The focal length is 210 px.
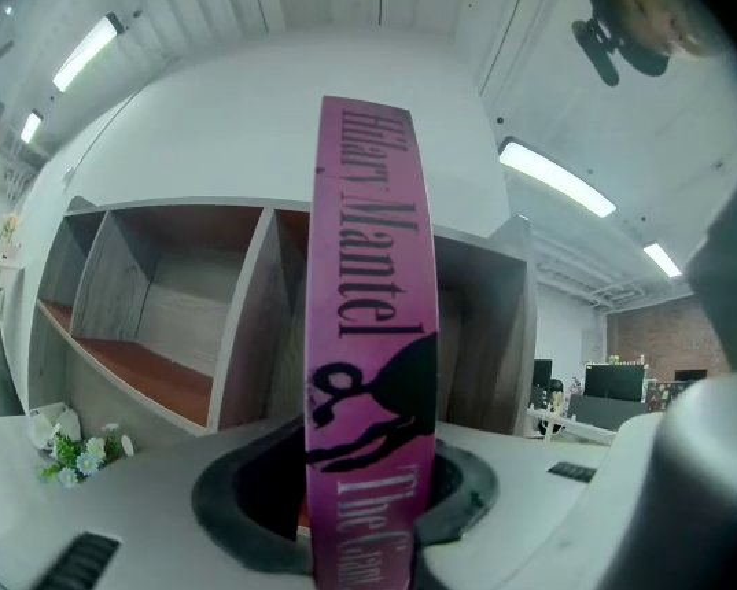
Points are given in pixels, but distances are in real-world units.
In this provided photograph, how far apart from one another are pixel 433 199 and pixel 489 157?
0.222 metres

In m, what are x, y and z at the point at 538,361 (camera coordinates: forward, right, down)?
(2.149, 2.142, 0.802)

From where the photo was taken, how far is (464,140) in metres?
0.402

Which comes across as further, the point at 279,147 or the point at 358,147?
the point at 279,147

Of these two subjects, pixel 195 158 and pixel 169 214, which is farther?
pixel 195 158

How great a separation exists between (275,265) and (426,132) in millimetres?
454

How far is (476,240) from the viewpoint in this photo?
17.7 centimetres

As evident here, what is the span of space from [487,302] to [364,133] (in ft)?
0.749

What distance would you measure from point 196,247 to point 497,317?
1.489ft

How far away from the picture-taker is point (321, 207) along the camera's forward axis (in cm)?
6.2

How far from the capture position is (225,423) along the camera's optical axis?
0.442 ft

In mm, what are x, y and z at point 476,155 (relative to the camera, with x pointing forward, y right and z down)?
(390, 244, -309)

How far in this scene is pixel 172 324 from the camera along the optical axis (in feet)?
0.857

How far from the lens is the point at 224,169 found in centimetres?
34.6

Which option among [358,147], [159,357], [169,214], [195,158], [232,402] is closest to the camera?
[358,147]

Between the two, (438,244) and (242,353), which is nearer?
(242,353)

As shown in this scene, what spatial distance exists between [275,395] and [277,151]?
46.0 centimetres

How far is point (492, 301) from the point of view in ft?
0.737

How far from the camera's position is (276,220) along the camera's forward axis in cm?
18.0

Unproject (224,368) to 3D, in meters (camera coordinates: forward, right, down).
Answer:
(0.135, -0.113, 0.058)

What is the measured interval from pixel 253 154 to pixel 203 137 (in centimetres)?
22.1

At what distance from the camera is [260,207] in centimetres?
17.4

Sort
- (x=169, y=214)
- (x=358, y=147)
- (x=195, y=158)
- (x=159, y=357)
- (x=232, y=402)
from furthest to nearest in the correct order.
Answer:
(x=195, y=158)
(x=159, y=357)
(x=169, y=214)
(x=232, y=402)
(x=358, y=147)
